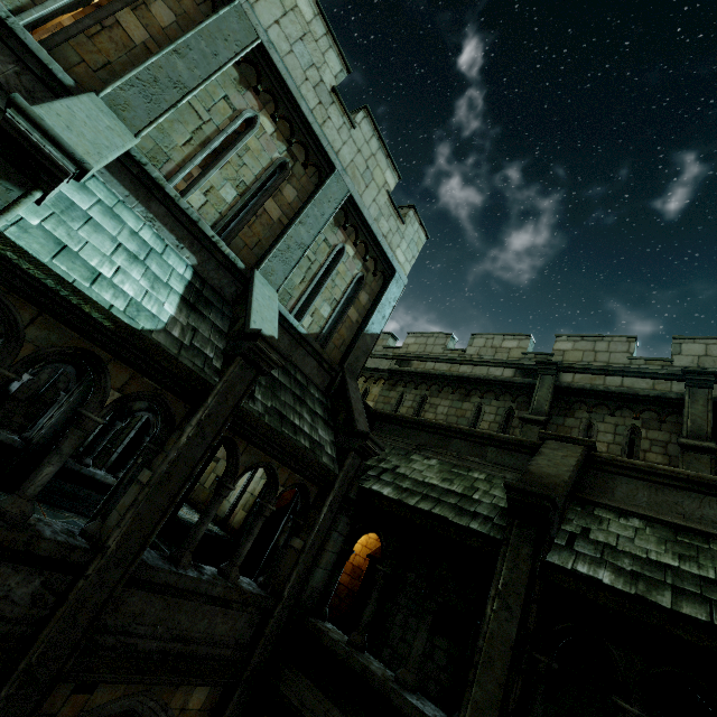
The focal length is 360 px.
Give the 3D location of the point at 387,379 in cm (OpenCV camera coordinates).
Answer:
(122, 88, 1526)

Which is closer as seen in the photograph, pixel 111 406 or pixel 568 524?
pixel 111 406

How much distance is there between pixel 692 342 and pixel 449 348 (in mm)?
7067

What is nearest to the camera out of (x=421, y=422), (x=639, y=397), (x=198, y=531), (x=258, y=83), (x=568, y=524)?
(x=198, y=531)

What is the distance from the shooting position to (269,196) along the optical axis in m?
7.23

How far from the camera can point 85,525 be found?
4.45 metres

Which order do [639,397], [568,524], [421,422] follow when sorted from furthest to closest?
1. [639,397]
2. [421,422]
3. [568,524]

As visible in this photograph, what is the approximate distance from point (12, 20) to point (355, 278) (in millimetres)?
6741

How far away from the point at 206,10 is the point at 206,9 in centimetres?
2

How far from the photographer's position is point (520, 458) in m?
7.44

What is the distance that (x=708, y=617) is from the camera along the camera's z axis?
13.4 feet

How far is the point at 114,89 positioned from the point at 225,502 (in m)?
13.3

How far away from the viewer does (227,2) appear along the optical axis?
616 centimetres

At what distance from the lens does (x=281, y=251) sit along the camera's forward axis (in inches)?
287

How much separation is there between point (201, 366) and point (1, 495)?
6225mm

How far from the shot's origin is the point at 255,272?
679cm

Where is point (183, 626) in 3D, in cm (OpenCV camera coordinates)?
(-251, 384, 513)

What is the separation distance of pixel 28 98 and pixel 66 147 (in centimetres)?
222

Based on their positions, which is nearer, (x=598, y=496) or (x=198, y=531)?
(x=198, y=531)

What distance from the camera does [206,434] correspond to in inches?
196

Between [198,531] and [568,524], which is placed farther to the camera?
[568,524]

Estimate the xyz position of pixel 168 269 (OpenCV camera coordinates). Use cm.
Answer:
(-287, -135, 542)

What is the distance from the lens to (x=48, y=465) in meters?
4.04
